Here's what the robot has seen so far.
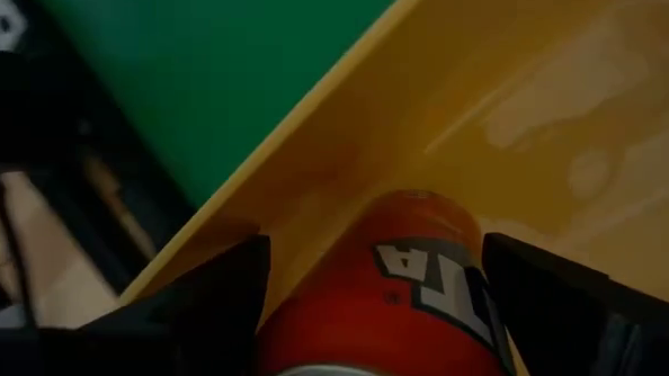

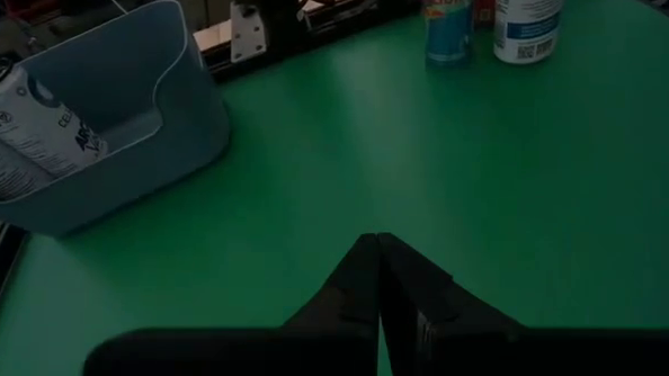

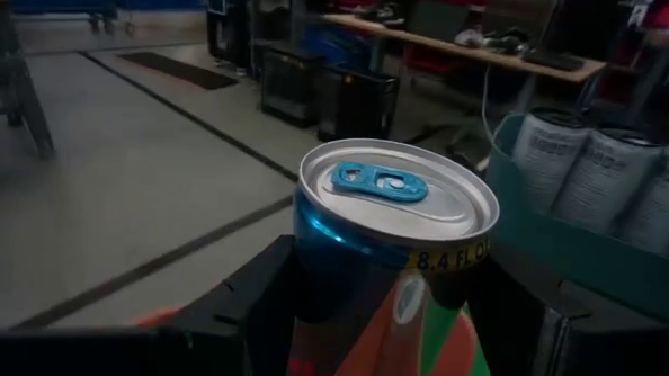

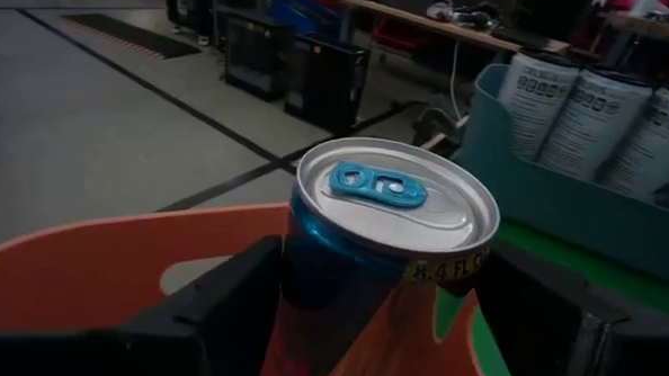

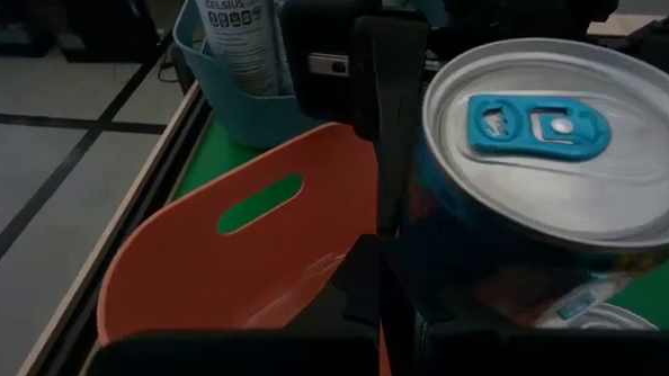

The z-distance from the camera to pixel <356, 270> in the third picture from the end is 3.2 in.
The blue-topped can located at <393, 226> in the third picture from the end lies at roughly 3.2 in from the camera.
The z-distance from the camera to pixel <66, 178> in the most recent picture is 58.1 in.
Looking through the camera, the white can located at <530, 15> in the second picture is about 12.7 in away.
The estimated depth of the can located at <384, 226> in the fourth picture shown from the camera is 3.3 in.
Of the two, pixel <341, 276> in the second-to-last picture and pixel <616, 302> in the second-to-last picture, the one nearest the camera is pixel <616, 302> in the second-to-last picture.
